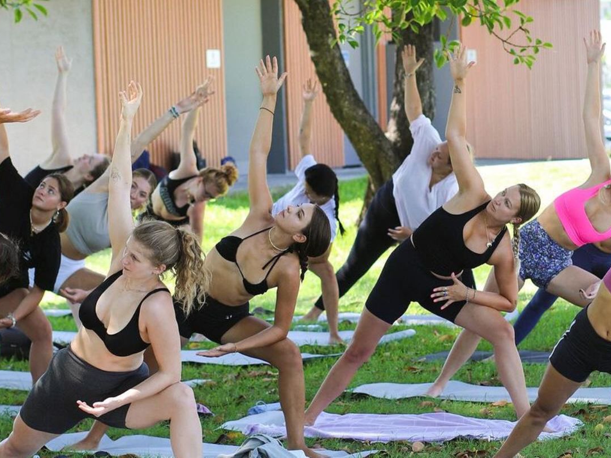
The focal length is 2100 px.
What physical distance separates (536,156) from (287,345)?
1239 inches

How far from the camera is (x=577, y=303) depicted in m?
12.5

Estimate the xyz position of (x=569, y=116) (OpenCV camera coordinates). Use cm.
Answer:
(514, -218, 4069)

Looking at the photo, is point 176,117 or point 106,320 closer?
point 106,320

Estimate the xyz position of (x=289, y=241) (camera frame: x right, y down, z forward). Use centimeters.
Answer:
(-8, 6, 1018)

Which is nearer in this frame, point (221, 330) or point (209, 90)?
point (221, 330)

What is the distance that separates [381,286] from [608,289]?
7.23 ft

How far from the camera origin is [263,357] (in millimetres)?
10388

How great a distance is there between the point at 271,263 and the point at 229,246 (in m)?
0.35

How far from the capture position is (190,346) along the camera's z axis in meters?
16.3

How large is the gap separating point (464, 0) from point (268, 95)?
1.81 meters

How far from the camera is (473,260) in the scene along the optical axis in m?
10.7

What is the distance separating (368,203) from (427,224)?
42.8ft

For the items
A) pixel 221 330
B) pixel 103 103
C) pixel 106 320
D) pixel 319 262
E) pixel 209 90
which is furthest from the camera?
pixel 103 103

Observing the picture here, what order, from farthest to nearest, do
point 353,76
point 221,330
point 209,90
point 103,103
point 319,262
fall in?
point 353,76
point 103,103
point 319,262
point 209,90
point 221,330

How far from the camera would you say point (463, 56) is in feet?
36.8

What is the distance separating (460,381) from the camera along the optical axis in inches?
532

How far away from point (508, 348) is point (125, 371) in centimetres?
298

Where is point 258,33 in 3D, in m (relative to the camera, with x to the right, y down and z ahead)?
(-0.84, -3.46, 37.21)

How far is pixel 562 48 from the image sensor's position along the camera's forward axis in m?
40.7

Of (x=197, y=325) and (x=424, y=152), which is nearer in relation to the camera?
(x=197, y=325)

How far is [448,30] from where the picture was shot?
522 inches

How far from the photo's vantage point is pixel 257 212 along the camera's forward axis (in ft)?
34.9
